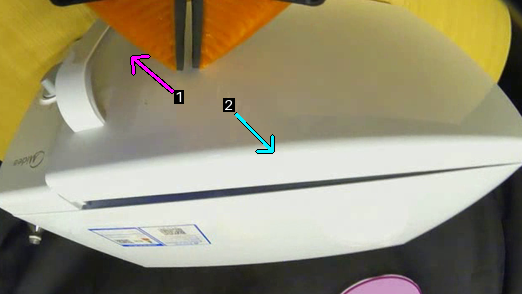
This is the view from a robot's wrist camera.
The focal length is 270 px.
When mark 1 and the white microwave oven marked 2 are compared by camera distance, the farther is mark 1.
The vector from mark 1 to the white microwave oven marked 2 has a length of 120 mm.
